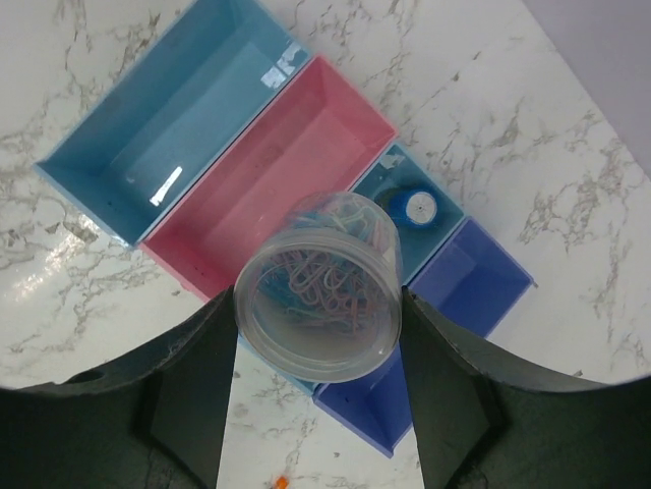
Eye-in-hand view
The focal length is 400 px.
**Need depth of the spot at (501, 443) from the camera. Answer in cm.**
Its depth is about 6.3 cm.

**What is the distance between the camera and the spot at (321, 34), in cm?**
About 32.0 cm from the camera.

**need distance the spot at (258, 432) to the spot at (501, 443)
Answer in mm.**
About 320 mm.

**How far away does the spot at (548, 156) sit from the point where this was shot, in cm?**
36.0 cm from the camera.

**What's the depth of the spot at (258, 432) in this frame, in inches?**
Somewhere near 13.5 in.

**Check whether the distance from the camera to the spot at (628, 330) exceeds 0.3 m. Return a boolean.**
True

